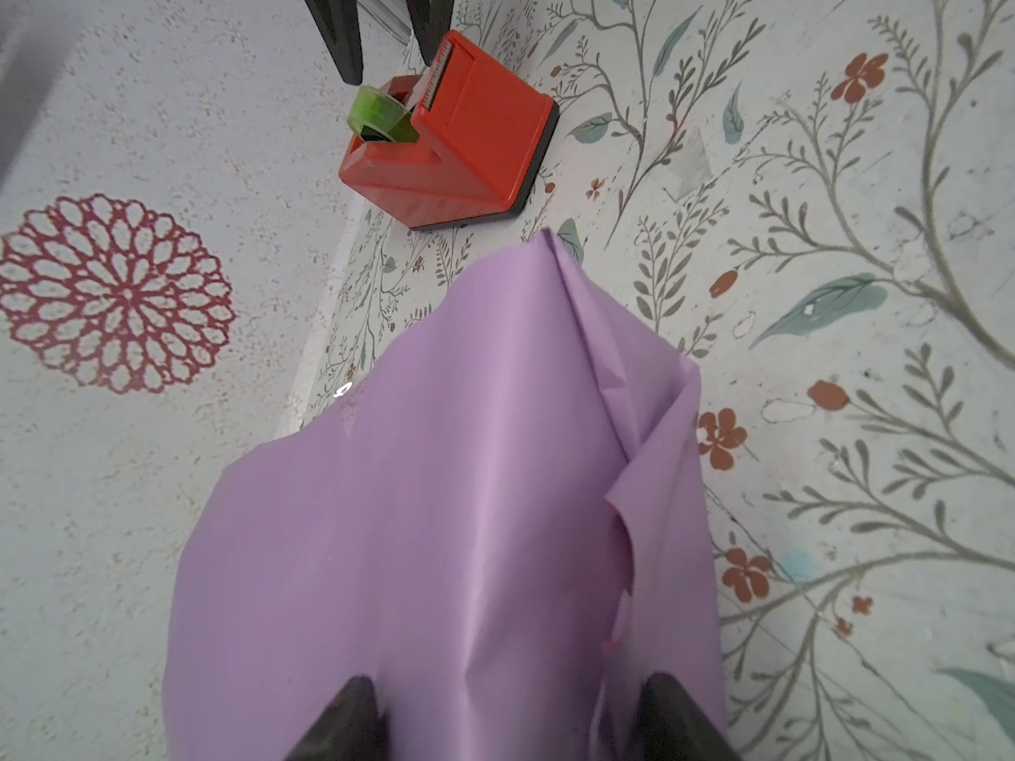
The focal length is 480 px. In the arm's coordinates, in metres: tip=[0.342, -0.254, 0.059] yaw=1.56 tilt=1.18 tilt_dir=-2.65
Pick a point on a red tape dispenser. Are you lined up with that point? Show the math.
Red tape dispenser: pixel (454, 177)
Spot straight below the gripper: (512, 703)
Gap right in the image ≈ -0.072 m
Gap up in the image ≈ 0.234 m
Image right, in the arm's axes = (cos(yaw), sin(yaw)) = (cos(1.56), sin(1.56)) = (0.011, 1.000)
Image up, in the arm's axes = (-sin(yaw), cos(yaw)) = (-1.000, 0.011)
Move = gap right × image right + gap up × image up = -0.072 × (0.011, 1.000) + 0.234 × (-1.000, 0.011) = (-0.235, -0.069) m
New position = tip + move = (0.342, -0.254) + (-0.235, -0.069) = (0.107, -0.323) m
Distance to move = √((-0.235)² + (-0.069)²) = 0.245 m
Lined up (within 0.02 m)? 0.245 ≥ 0.02, so no
